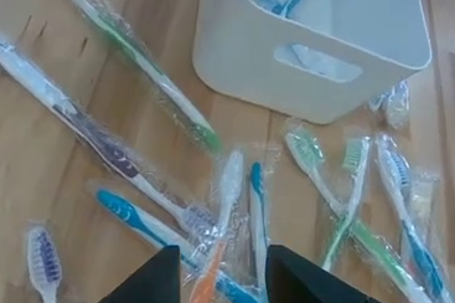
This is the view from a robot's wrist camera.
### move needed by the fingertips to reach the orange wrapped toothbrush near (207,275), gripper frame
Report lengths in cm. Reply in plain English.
It's 0.2 cm to the left, 7.0 cm down and 10.1 cm forward.

